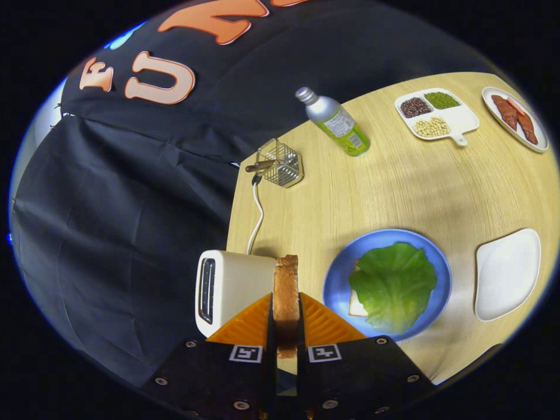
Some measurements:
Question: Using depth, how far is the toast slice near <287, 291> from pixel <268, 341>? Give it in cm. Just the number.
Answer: 4.1

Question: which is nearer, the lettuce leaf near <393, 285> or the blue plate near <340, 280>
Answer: lettuce leaf

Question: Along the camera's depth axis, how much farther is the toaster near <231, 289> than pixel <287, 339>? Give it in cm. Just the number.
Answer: 21.8

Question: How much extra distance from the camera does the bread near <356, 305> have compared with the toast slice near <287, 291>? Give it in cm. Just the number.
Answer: 14.3

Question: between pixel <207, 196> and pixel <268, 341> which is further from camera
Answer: pixel <207, 196>

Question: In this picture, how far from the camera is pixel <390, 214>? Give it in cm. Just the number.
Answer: 28.6

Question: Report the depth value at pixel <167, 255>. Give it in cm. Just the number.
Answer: 75.3

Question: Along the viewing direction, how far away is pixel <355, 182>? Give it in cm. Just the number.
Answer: 36.2

